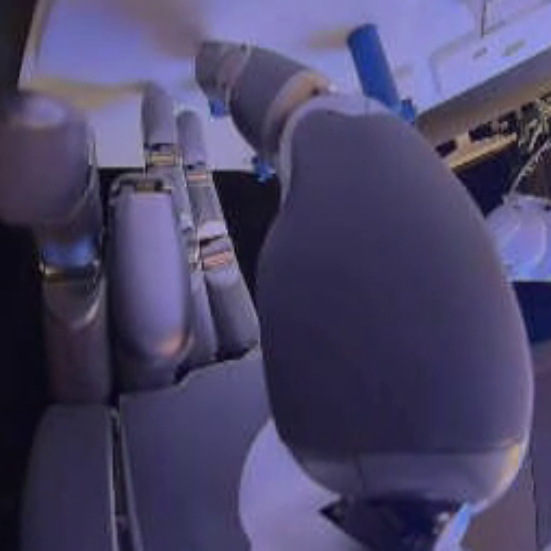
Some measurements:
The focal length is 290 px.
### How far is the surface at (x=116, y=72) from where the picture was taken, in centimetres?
The depth is 10.5 centimetres.

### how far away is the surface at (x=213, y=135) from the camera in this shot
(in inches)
Looks like 8.1 inches.

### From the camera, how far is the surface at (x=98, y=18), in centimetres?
Close to 7.4 centimetres.

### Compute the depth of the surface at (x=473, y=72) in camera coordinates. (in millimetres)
Approximately 215 millimetres.

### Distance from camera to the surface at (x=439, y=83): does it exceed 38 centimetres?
No

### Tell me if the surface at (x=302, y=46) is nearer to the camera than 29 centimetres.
Yes

